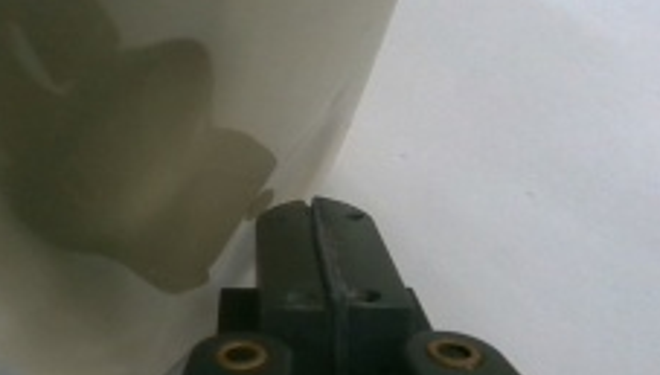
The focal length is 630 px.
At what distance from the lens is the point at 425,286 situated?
13.8cm

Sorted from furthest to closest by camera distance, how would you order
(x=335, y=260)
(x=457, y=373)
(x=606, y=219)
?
(x=606, y=219)
(x=335, y=260)
(x=457, y=373)

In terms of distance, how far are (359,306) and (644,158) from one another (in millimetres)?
116

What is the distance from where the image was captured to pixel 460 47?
0.563 feet

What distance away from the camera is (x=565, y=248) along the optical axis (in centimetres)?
14.9

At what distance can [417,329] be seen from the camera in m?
0.080

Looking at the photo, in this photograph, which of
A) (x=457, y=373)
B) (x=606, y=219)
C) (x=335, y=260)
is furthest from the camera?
(x=606, y=219)

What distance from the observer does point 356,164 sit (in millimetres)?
147

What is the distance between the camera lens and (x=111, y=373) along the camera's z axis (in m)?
0.097

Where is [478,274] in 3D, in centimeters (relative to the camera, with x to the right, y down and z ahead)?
(3.2, 1.9, 14.2)

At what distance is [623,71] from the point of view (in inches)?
7.01

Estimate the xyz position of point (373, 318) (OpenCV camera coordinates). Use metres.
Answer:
(0.005, 0.016, 0.078)

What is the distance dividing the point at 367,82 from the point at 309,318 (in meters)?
0.094

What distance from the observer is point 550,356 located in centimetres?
13.6

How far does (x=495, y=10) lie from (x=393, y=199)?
68 millimetres

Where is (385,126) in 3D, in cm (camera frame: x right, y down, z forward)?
(1.3, -1.4, 15.5)

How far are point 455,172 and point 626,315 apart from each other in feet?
0.156

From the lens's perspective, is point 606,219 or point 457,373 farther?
point 606,219

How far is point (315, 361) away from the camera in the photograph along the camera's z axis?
0.077m

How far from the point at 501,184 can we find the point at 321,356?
90 mm

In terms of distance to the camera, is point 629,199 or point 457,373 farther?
point 629,199
